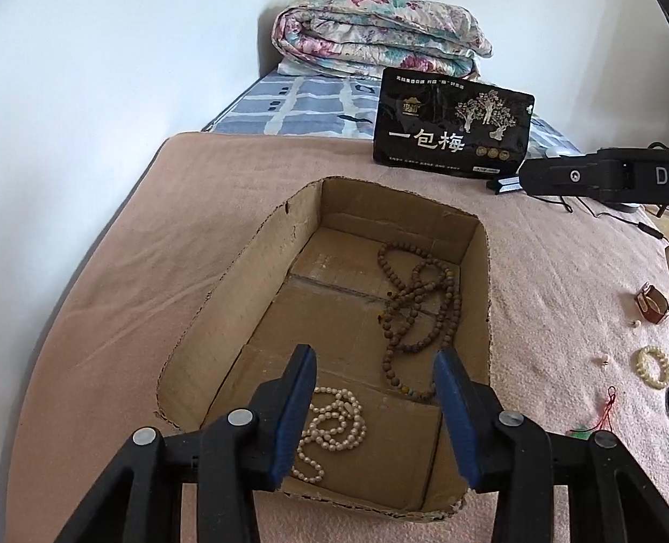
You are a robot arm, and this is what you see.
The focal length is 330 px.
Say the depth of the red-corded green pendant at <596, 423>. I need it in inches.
7.6 in
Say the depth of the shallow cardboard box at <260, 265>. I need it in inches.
10.1 in
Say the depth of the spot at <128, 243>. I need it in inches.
12.8 in
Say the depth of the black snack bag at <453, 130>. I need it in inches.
16.9 in
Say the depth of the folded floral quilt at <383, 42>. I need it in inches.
35.2 in
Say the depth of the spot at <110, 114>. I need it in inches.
12.6 in
